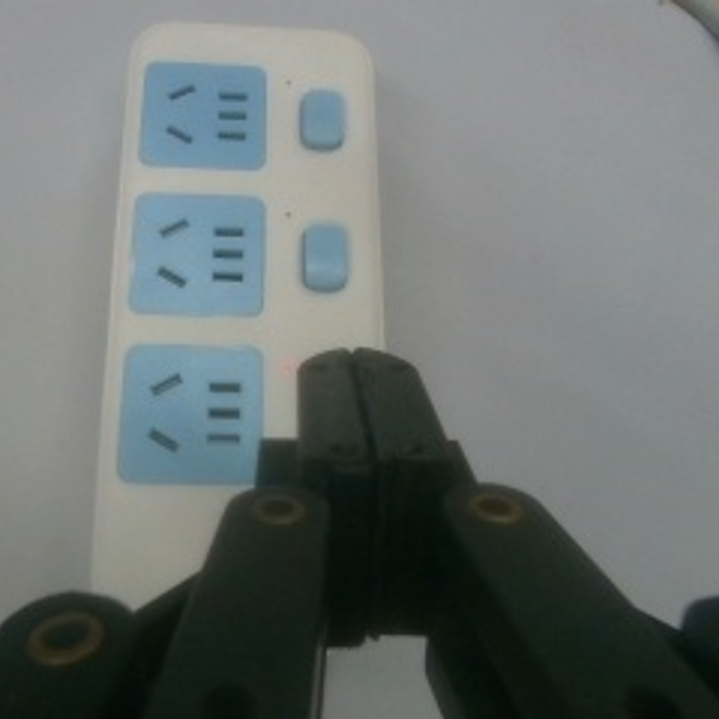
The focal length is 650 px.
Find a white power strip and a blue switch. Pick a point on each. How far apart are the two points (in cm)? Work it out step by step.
White power strip: pixel (247, 253), depth ≈ 17.0 cm
Blue switch: pixel (328, 259), depth ≈ 17.0 cm
Difference in the image plane ≈ 2.1 cm
Depth difference = 17.0 − 17.0 = 0.0 cm
Total distance = √(difference in the image plane² + depth difference²) = √(2.1² + 0.0²) = 2.1 cm
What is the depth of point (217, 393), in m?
0.159
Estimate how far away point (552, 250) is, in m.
0.212
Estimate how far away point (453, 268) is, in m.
0.207
